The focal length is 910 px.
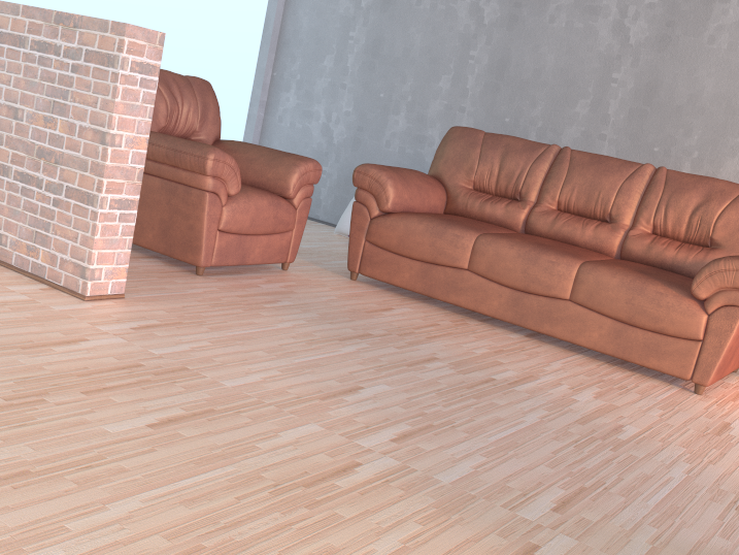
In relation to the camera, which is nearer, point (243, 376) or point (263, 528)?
point (263, 528)

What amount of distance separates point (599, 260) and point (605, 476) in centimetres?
198

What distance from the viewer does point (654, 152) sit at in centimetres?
597

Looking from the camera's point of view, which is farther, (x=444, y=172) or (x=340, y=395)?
(x=444, y=172)

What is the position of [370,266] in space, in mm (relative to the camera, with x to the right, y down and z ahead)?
(4, -59, 5066)

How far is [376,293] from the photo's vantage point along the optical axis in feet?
16.2

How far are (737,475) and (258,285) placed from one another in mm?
2334

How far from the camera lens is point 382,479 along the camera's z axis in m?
2.42

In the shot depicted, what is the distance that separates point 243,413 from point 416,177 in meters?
2.91

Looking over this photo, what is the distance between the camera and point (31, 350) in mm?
2811

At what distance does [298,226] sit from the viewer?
495cm

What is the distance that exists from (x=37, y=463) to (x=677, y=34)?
5053 mm

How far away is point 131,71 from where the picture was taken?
3407 millimetres

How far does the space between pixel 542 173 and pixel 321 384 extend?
8.70 ft

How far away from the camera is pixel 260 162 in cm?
493

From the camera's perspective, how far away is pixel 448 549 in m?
2.10

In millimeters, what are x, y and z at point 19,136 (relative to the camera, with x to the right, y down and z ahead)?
(-1425, -572, 3678)

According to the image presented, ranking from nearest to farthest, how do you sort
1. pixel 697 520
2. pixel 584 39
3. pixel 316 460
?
pixel 316 460, pixel 697 520, pixel 584 39

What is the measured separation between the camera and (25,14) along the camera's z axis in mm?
3626

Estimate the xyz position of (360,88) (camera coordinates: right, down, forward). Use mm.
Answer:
(-74, -1455, 7102)

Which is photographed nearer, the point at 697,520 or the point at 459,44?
the point at 697,520

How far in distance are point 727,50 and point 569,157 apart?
1.32 m

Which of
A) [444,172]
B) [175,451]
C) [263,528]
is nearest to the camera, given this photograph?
[263,528]
